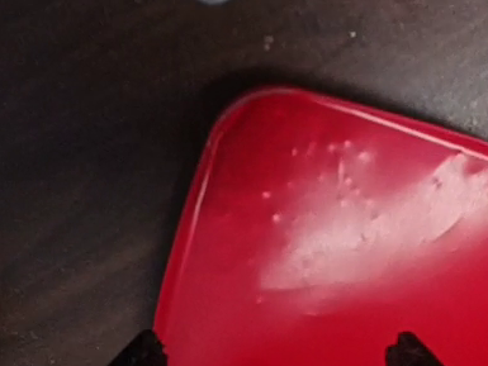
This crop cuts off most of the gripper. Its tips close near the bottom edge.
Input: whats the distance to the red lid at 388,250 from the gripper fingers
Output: around 0.083 metres
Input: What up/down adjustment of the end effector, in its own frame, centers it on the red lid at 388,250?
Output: 0.022 metres down
